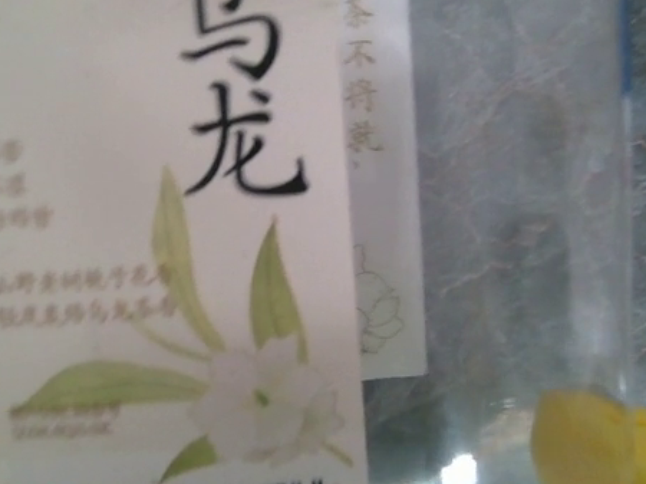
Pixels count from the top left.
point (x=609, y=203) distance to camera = 10.7 centimeters.
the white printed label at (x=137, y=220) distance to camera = 5.5 centimeters.
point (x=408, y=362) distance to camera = 10.4 centimeters.
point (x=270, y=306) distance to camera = 5.8 centimeters.
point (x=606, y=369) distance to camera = 11.2 centimeters.
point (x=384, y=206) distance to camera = 9.9 centimeters.
